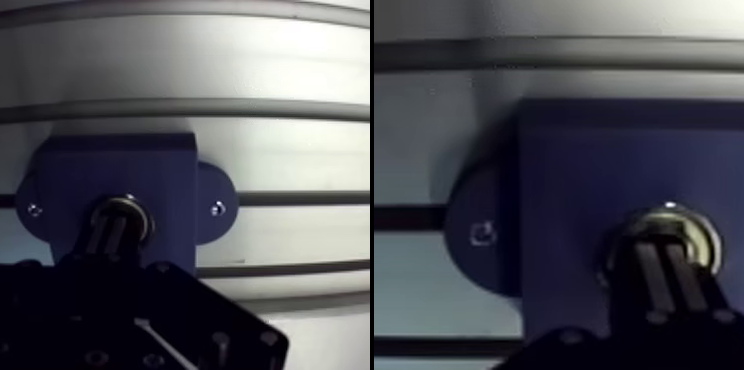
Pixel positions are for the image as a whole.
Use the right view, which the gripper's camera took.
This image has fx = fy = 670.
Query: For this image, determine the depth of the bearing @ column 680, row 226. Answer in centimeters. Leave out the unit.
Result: 17.3
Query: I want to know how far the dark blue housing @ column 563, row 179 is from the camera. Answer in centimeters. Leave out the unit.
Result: 16.9
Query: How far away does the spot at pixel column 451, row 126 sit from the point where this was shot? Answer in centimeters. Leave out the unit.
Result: 18.7
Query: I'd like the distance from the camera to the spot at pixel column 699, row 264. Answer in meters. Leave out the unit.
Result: 0.173
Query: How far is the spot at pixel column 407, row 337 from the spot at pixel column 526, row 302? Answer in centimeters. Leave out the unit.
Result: 5.7
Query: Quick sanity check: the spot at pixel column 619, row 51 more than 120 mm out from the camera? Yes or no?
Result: Yes
